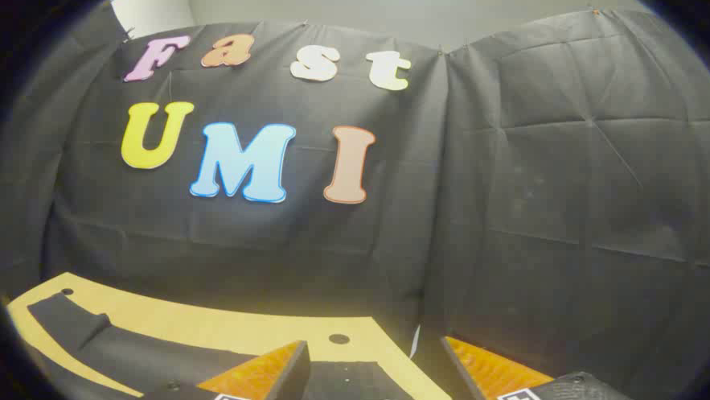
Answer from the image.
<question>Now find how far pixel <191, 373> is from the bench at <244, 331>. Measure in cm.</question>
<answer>about 19.8 centimetres</answer>
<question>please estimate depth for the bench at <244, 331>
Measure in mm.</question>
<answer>about 438 millimetres</answer>
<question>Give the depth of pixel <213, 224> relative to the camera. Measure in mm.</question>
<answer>about 584 millimetres</answer>
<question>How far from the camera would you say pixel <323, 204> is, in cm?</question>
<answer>about 66.1 centimetres</answer>
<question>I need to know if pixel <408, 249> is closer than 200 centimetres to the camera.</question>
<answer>yes</answer>
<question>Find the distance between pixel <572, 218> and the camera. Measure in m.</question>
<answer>about 0.369 metres</answer>
